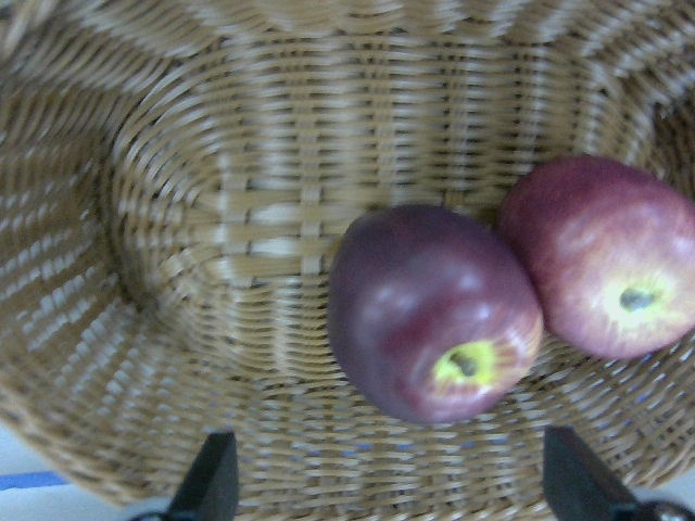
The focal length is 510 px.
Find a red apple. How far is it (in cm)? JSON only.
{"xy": [436, 319], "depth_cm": 16.0}
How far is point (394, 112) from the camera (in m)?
0.214
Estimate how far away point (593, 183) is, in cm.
18.2
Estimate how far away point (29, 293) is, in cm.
18.9
